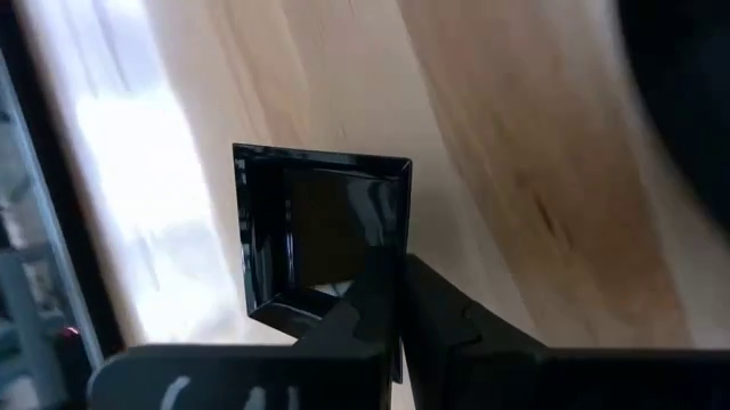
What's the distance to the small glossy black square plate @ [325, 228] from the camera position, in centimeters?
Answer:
11.9 cm
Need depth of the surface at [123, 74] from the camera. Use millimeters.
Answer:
213 mm
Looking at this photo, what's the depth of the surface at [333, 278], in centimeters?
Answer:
12.4 cm
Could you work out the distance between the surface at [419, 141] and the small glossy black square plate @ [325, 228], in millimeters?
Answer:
40 mm
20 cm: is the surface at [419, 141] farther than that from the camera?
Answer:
No
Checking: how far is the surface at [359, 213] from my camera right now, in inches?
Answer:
4.3 in
